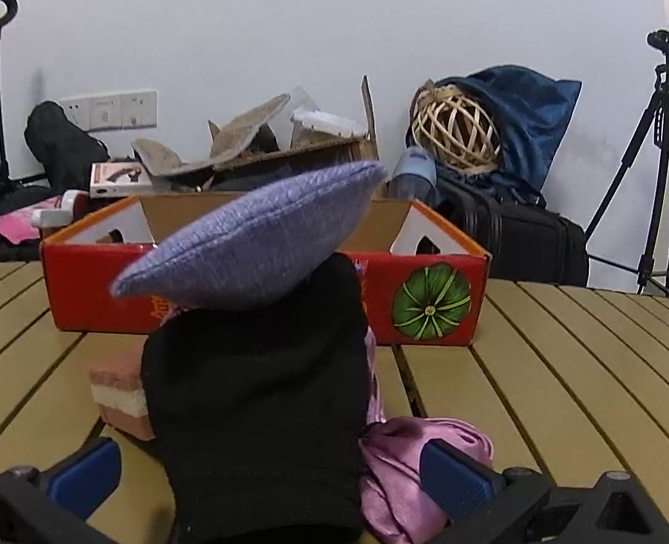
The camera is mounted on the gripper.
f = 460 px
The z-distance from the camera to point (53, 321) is 0.308 m.
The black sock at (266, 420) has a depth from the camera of 0.152 m.
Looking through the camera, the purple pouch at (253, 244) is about 0.147 m away.
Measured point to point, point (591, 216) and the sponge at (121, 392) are 1.263 m apart.
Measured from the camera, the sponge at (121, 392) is 0.181 m away.
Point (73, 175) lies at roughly 0.848 m from the camera.
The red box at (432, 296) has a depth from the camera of 0.320 m.
